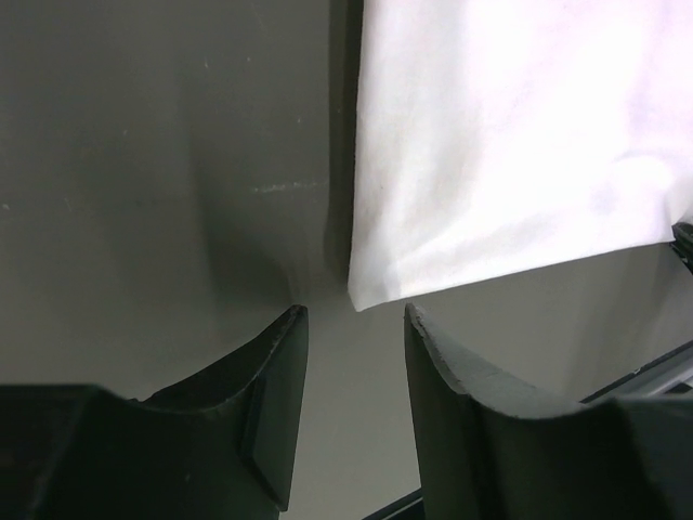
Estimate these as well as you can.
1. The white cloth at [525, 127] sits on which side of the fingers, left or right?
right
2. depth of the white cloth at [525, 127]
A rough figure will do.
18 cm
